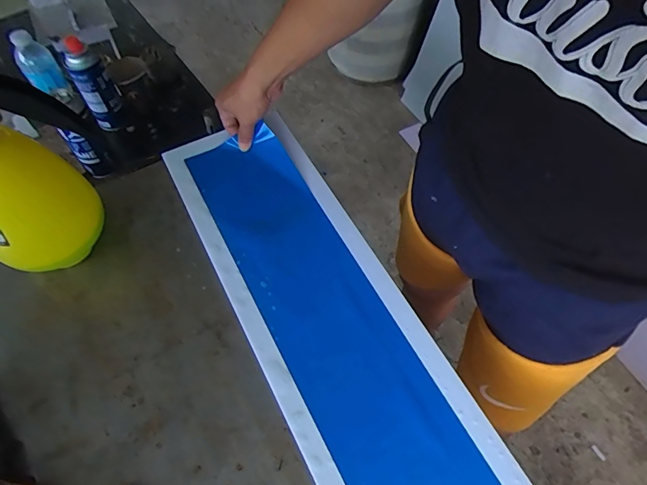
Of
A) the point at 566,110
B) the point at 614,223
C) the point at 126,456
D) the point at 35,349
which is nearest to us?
the point at 566,110

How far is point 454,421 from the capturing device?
50.2 cm

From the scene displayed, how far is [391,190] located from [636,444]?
101.1cm

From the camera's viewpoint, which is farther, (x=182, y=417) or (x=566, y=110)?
(x=182, y=417)

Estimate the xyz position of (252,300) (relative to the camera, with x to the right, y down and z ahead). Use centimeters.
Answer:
(-9.2, 7.5, 57.1)

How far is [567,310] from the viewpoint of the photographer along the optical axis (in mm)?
489

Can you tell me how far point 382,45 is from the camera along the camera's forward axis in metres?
1.642

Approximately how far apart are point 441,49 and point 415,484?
4.950 ft

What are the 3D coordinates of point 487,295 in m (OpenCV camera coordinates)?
(0.213, 0.069, 0.573)

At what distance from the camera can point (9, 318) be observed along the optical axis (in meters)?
0.559

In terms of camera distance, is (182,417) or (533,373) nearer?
(182,417)

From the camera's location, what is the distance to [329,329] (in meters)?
0.561

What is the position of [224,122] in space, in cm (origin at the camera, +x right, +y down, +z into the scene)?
(-15.0, -18.2, 66.9)

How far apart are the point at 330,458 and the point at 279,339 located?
0.146 m

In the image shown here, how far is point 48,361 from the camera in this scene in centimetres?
53.1

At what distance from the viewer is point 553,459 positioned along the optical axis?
113.6 cm

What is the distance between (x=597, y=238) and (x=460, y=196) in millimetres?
164

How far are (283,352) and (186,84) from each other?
751mm

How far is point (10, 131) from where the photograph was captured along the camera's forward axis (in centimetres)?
46.4

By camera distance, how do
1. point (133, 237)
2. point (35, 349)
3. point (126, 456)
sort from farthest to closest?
1. point (133, 237)
2. point (35, 349)
3. point (126, 456)

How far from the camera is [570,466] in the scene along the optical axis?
3.696 ft

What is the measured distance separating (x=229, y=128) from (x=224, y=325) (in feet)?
0.995

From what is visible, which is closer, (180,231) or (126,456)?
(126,456)
